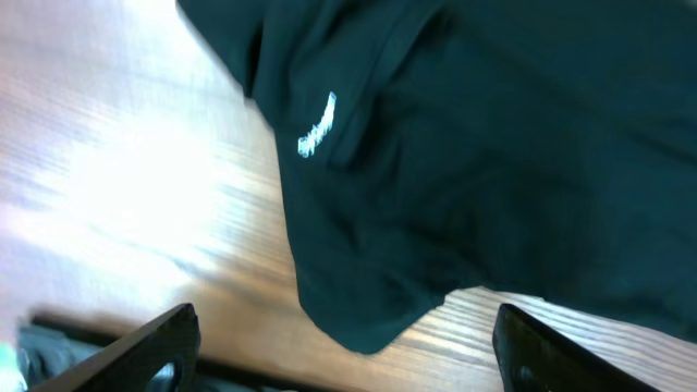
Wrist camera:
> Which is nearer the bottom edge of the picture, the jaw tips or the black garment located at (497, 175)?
the jaw tips
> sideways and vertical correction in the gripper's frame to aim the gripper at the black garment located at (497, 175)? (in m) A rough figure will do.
0.13 meters right / 0.05 meters down
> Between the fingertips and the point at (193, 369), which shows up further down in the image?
the point at (193, 369)
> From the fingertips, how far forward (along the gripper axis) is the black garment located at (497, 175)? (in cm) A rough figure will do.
21 centimeters
